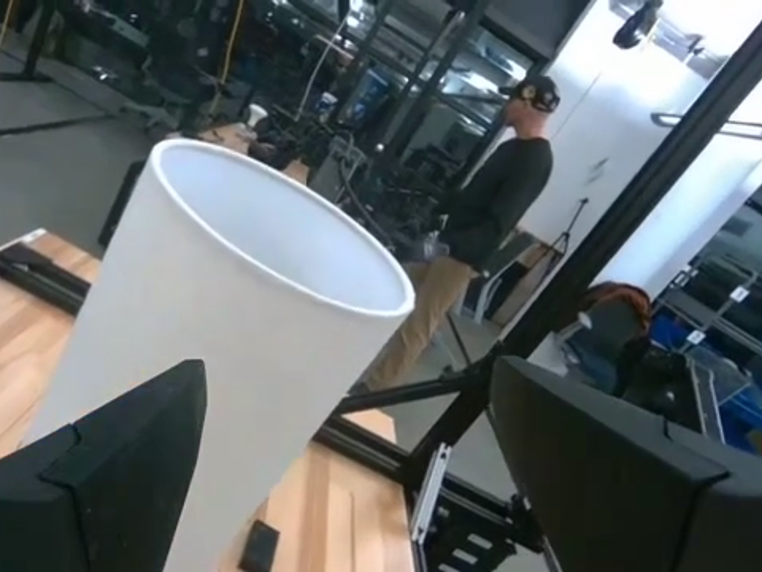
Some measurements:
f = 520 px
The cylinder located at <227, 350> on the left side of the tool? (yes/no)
Yes

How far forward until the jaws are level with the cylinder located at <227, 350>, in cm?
The remaining forward travel before the fingers are even with the cylinder located at <227, 350> is 10.3 cm.

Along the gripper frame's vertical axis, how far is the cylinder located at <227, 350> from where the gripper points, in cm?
The up/down offset of the cylinder located at <227, 350> from the tool axis, in gripper coordinates, is 4.4 cm down.

